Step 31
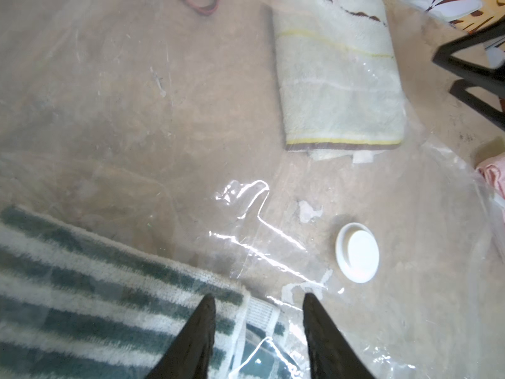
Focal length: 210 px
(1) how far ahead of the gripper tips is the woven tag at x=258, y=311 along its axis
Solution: 41 mm from the fingertips.
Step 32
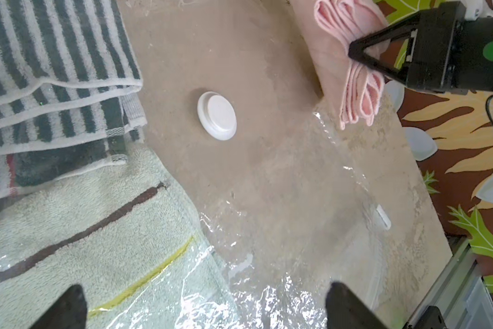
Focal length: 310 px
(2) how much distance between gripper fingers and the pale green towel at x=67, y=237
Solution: That's about 159 mm.
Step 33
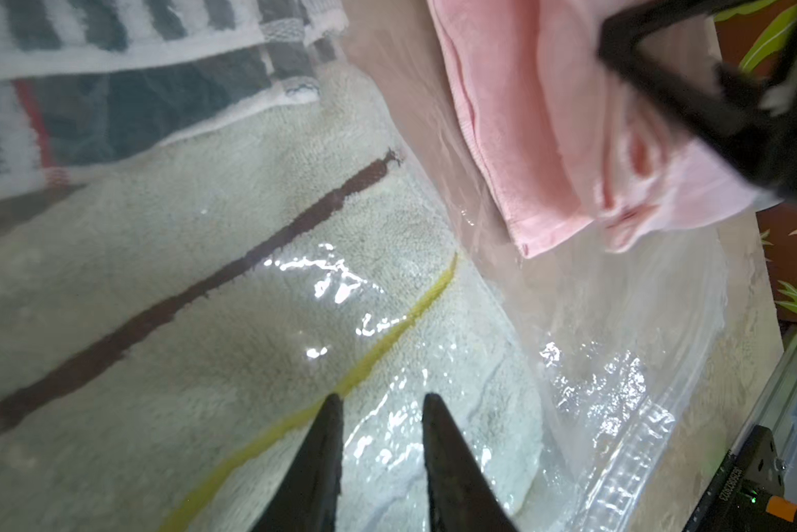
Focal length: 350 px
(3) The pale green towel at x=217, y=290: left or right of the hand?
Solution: Going by the photo, left.
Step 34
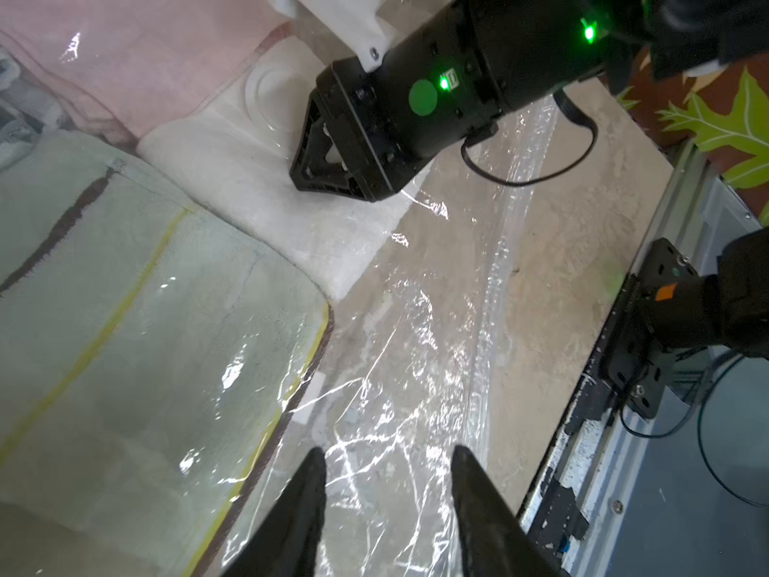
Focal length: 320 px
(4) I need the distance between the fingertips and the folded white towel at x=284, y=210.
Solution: The folded white towel at x=284, y=210 is 188 mm away.
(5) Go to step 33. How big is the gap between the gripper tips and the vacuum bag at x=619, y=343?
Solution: It measures 246 mm.
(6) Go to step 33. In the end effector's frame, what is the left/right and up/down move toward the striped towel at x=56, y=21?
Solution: Move 85 mm left and 90 mm up to align with the striped towel at x=56, y=21.
